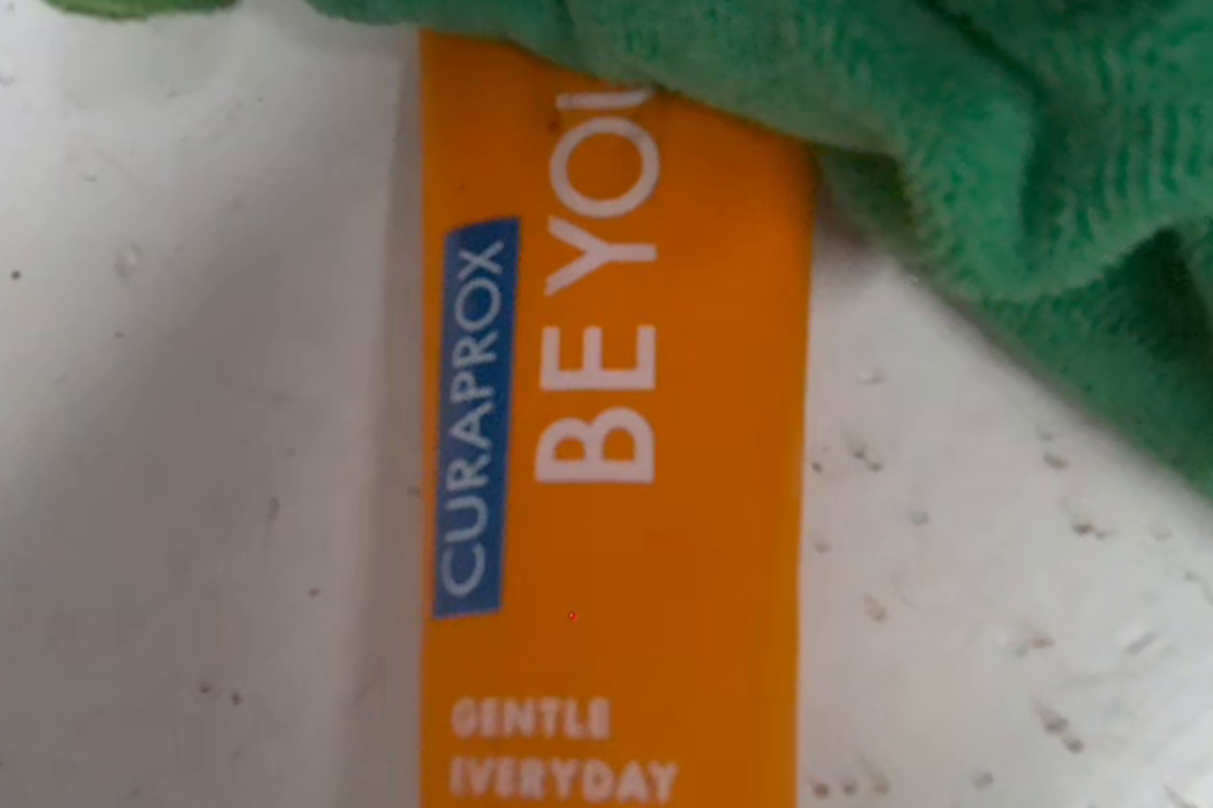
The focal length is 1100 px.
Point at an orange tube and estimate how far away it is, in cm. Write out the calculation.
Location: (607, 504)
Edges: (420, 697), (797, 700)
Size in the image = √((797 - 420)² + (700 - 697)²) = 377 px
Real size ≈ 3.1 cm
Depth = focal length · real size / size in the image = 1100 · 3.1 / 377 = 9.0 cm
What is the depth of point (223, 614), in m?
0.12
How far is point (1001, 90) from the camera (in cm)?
7.1
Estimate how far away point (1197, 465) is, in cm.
9.3
